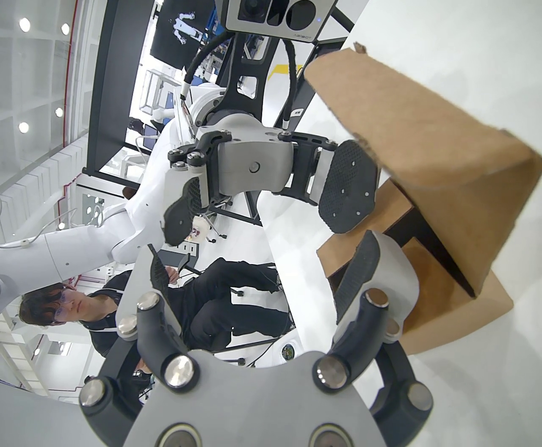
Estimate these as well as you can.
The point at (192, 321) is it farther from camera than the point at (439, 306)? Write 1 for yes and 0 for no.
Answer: 1
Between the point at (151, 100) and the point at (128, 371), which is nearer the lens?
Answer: point at (128, 371)
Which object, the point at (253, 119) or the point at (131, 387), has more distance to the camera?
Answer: point at (253, 119)
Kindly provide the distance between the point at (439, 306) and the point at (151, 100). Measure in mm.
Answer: 4563
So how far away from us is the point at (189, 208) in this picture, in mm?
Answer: 103
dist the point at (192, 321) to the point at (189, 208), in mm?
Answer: 1004
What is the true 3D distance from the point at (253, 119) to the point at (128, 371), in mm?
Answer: 176
